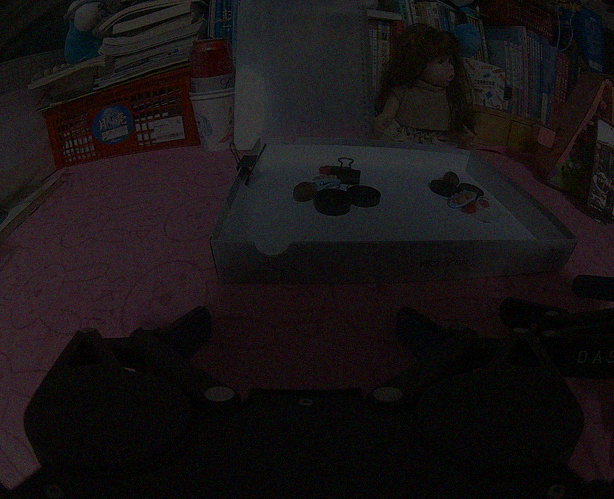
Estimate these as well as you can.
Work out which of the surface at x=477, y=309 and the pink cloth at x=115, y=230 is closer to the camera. The surface at x=477, y=309.
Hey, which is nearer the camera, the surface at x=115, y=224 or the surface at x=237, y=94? The surface at x=115, y=224.
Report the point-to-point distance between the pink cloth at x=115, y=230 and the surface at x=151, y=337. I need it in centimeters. 20.2 centimetres.
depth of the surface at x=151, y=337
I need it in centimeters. 8.3 centimetres.
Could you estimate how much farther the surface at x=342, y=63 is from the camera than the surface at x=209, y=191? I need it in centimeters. 10.5 centimetres.
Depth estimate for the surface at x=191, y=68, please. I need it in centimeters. 34.2 centimetres.
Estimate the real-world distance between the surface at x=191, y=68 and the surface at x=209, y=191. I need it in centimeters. 21.7 centimetres.
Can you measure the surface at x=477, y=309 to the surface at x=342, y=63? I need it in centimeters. 41.4 centimetres.
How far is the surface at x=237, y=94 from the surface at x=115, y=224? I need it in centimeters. 26.3 centimetres.
